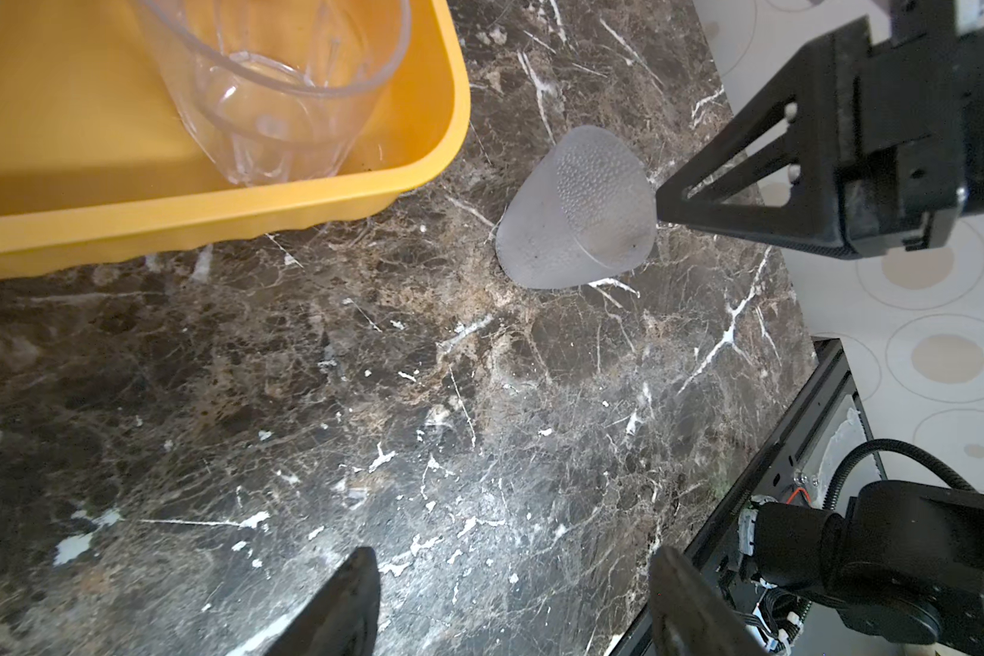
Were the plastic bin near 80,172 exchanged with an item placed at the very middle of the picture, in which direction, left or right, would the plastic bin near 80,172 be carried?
right

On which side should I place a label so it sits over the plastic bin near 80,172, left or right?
left

